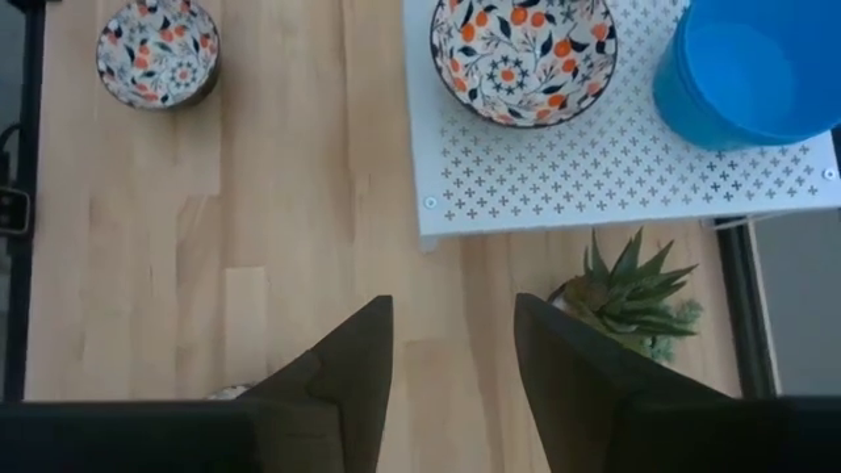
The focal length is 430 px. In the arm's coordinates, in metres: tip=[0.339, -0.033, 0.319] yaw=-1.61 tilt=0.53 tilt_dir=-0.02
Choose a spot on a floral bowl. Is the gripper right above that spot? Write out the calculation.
Floral bowl: at (522, 53)
Where the gripper would land: (429, 312)
Gap right in the picture ≈ 0.066 m
Gap up in the picture ≈ 0.193 m
Picture right, in the arm's axes = (cos(yaw), sin(yaw)) = (cos(-1.61), sin(-1.61)) = (-0.039, -0.999)
Picture up, in the arm's axes = (-sin(yaw), cos(yaw)) = (0.999, -0.039)
Move = gap right × picture right + gap up × picture up = 0.066 × (-0.039, -0.999) + 0.193 × (0.999, -0.039) = (0.190, -0.073) m
New position = tip + move = (0.339, -0.033) + (0.190, -0.073) = (0.529, -0.106) m
Length of the move = √(0.190² + (-0.073)²) = 0.204 m
Lined up (within 0.02 m)? 0.204 ≥ 0.02, so no
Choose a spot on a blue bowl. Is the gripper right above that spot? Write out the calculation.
Blue bowl: at (749, 72)
Where the gripper would land: (429, 312)
Gap right in the picture ≈ 0.237 m
Gap up in the picture ≈ 0.177 m
Picture right, in the arm's axes = (cos(yaw), sin(yaw)) = (cos(-1.61), sin(-1.61)) = (-0.039, -0.999)
Picture up, in the arm's axes = (-sin(yaw), cos(yaw)) = (0.999, -0.039)
Move = gap right × picture right + gap up × picture up = 0.237 × (-0.039, -0.999) + 0.177 × (0.999, -0.039) = (0.168, -0.244) m
New position = tip + move = (0.339, -0.033) + (0.168, -0.244) = (0.507, -0.277) m
Length of the move = √(0.168² + (-0.244)²) = 0.296 m
Lined up (within 0.02 m)? 0.296 ≥ 0.02, so no
